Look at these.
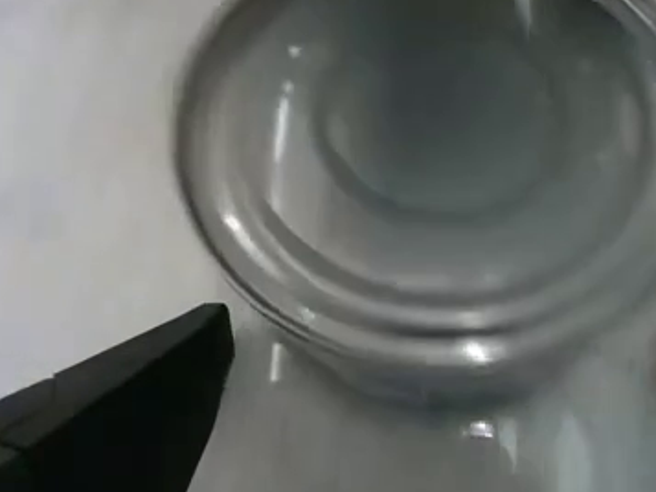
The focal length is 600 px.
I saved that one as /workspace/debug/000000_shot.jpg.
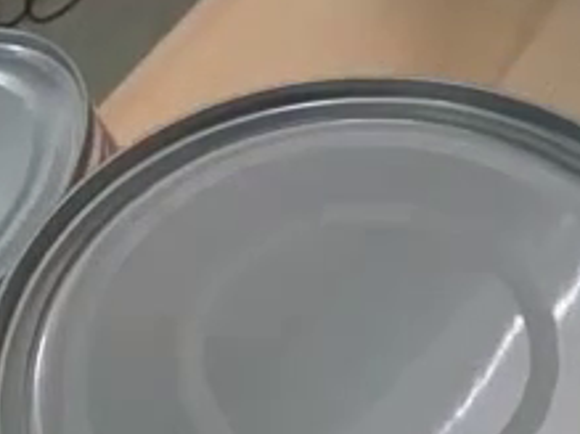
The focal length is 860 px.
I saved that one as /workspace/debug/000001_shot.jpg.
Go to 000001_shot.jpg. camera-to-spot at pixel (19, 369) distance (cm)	9
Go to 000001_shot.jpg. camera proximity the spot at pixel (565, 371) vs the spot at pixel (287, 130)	spot at pixel (565, 371)
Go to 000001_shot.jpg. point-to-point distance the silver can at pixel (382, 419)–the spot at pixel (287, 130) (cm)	4
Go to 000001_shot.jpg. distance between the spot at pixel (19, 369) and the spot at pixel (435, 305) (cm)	4
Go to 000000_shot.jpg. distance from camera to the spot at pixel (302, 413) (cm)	10
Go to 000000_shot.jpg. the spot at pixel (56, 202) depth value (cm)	13
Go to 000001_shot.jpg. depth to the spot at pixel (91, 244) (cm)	10
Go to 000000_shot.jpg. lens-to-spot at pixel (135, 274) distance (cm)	12
